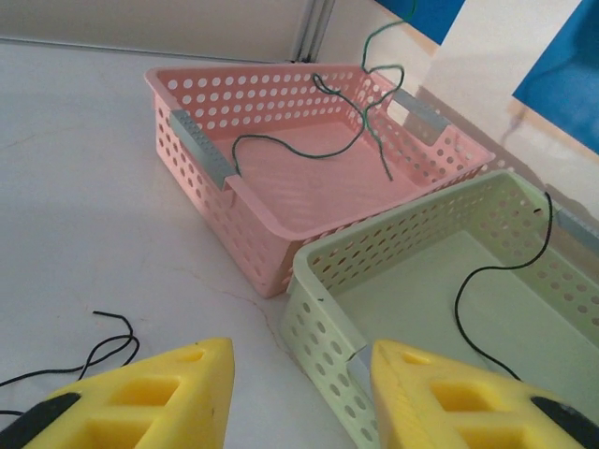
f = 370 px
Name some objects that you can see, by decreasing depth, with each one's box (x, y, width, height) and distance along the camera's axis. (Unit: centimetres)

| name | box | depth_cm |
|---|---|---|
| blue paper sheet | [514, 0, 85, 153] | 36.9 |
| pink plastic basket | [146, 65, 347, 232] | 36.0 |
| green plastic basket | [282, 171, 317, 277] | 33.5 |

